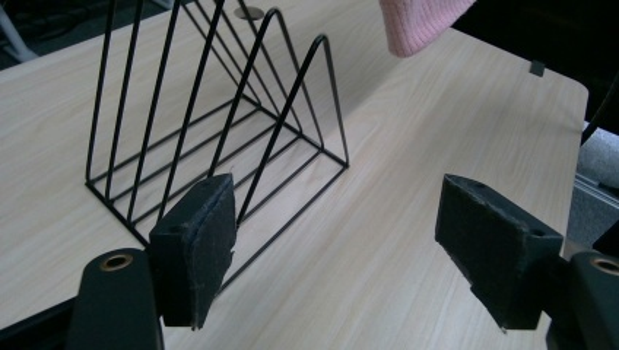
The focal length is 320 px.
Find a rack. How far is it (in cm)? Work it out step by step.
Position in the image: (212, 127)
Edge pixels: (93, 124), (347, 159)
Size in pixels = √((347 − 93)² + (159 − 124)²) = 256 px
Real size ≈ 27.2 cm
Distance = focal length × real size / size in pixels = 320 × 27.2 / 256 = 34.0 cm
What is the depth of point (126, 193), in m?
0.284
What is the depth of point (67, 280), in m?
0.235
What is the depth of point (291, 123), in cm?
36.9
